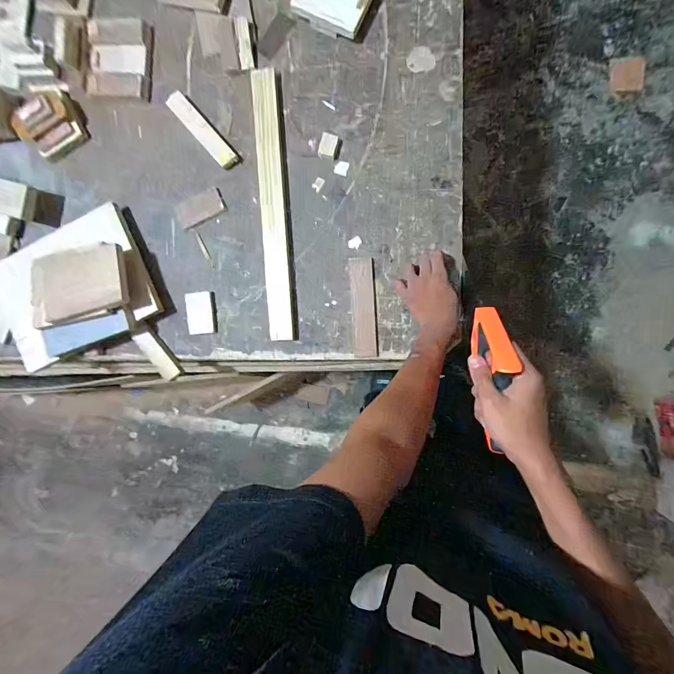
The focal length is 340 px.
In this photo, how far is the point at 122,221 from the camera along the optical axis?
62.7 centimetres

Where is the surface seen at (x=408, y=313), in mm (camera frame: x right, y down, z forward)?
(126, -41, 602)

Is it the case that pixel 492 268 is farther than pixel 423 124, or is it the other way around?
pixel 492 268

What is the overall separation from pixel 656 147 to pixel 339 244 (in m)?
1.61

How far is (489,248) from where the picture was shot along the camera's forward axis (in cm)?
146.4

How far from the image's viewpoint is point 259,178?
60.5cm

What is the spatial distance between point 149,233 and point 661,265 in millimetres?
1844

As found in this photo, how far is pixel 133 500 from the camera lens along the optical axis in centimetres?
162.8

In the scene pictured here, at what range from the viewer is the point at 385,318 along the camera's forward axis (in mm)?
610

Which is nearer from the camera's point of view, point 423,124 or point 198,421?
point 423,124

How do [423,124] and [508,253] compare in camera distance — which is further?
[508,253]

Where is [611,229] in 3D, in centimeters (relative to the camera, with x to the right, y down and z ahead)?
(111.4, -43.8, 137.8)

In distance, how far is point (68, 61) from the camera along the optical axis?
1.976 feet

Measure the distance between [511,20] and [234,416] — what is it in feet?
6.43

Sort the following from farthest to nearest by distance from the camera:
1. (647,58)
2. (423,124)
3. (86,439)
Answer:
(86,439) → (647,58) → (423,124)

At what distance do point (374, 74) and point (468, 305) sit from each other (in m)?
1.10

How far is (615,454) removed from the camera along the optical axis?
139.3 cm

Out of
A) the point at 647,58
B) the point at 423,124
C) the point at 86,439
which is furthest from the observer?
the point at 86,439

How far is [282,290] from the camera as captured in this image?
24.16 inches

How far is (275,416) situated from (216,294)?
99.6 centimetres

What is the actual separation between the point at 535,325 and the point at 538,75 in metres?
0.99

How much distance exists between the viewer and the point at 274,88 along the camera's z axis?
0.60 meters

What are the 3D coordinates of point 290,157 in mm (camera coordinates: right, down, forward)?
(-84, -320, 606)
